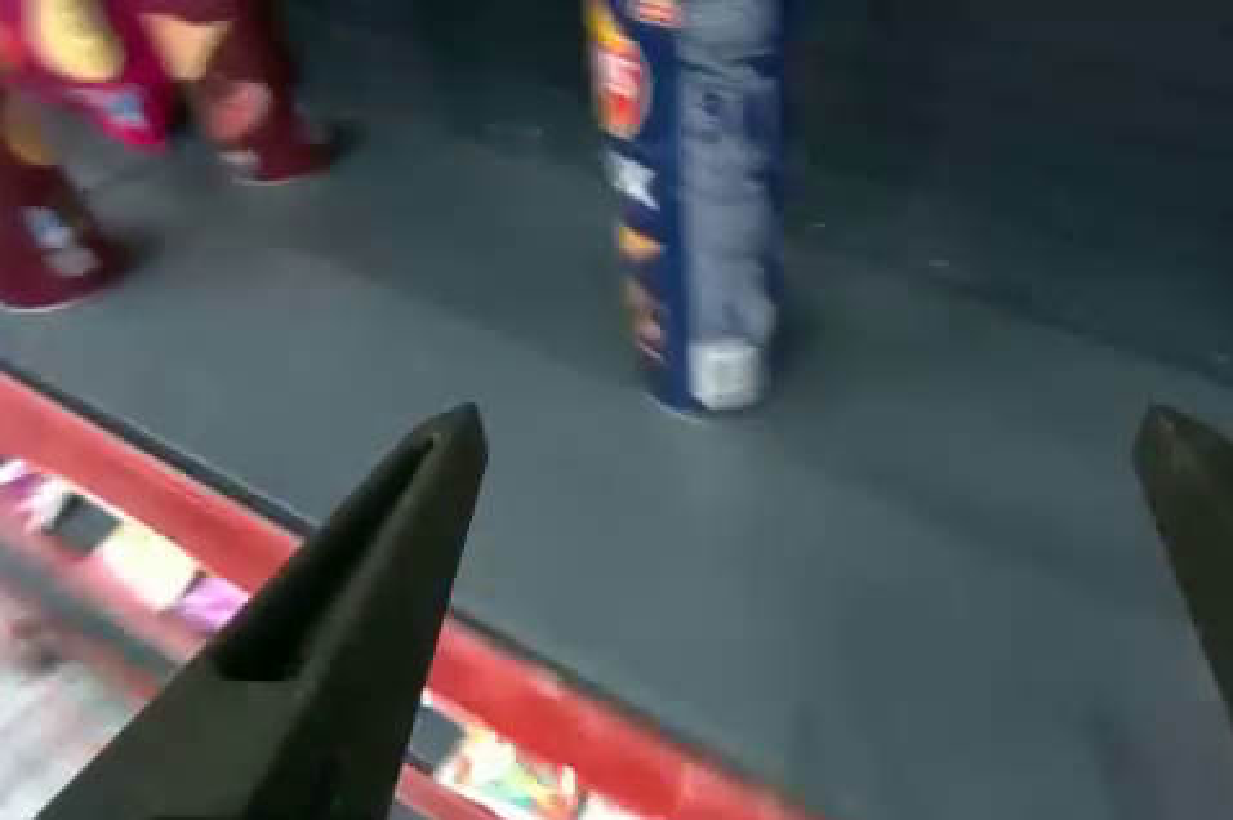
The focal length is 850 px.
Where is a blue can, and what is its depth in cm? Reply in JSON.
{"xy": [682, 52], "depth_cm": 25.6}
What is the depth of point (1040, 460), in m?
0.394
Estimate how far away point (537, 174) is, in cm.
53.6
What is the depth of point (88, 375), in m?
0.401
